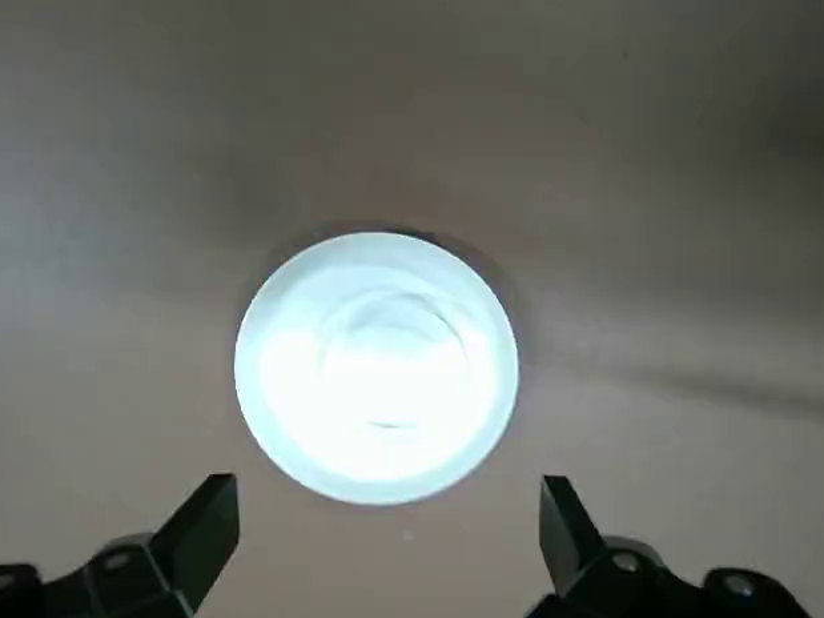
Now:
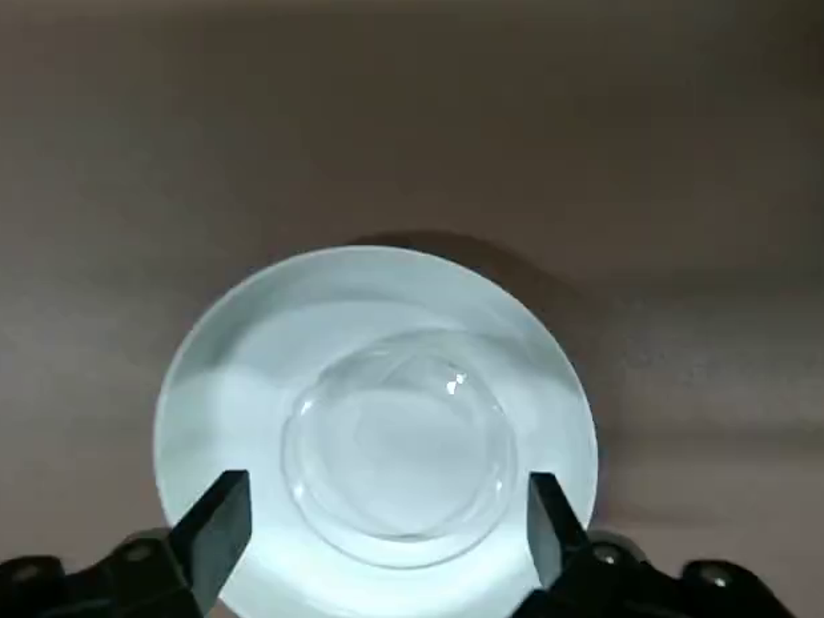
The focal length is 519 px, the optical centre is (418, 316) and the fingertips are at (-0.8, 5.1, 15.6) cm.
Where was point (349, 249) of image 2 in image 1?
[375, 234]
